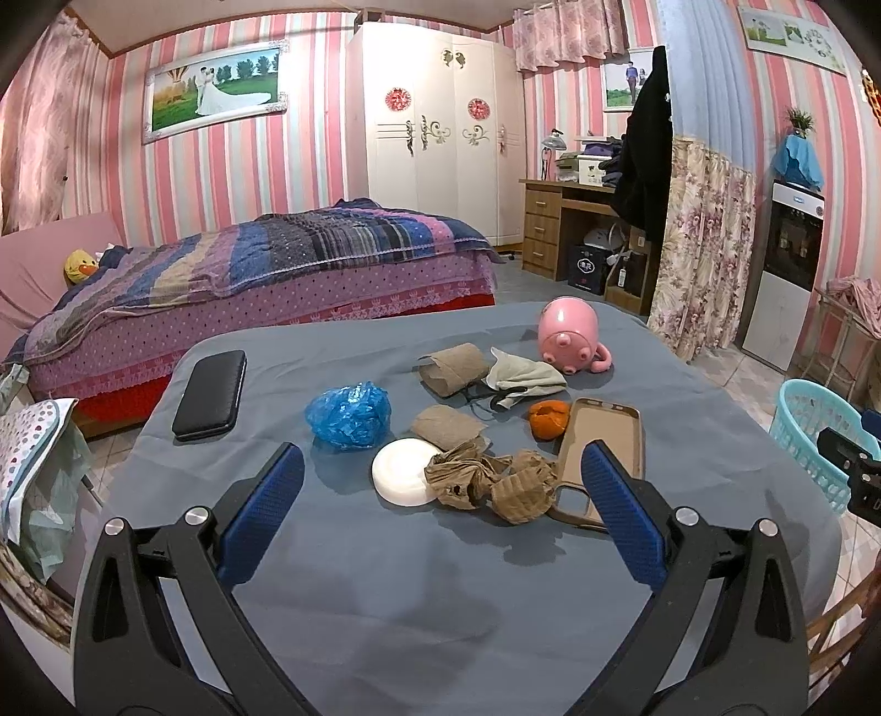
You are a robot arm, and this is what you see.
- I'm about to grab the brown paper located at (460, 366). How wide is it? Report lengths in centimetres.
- approximately 4.4 cm
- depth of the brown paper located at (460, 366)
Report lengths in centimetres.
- approximately 35.1 cm
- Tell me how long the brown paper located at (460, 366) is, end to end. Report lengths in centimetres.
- approximately 6.8 cm
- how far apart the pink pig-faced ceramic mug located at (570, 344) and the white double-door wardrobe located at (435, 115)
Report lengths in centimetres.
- approximately 273.4 cm
